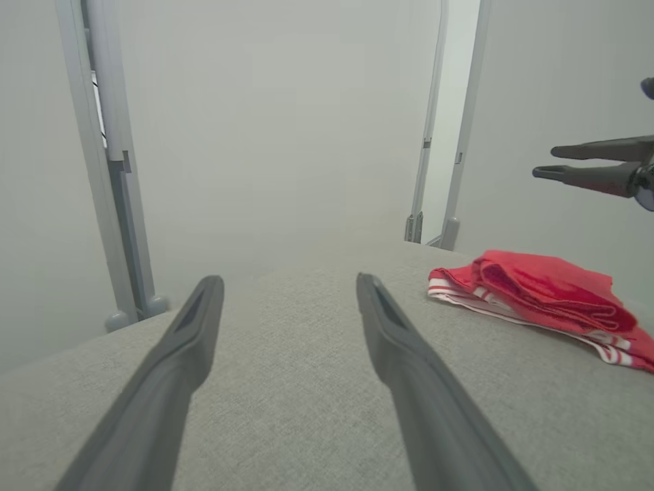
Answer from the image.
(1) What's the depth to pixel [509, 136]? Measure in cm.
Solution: Looks like 97.5 cm.
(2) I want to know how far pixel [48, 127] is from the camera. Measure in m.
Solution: 0.402 m or so.
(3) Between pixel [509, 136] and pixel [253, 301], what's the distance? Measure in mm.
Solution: Just about 935 mm.
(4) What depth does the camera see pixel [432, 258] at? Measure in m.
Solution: 0.487 m or so.
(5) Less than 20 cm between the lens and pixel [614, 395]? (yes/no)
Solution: No
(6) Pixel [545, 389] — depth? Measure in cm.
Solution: Depth: 23.4 cm.
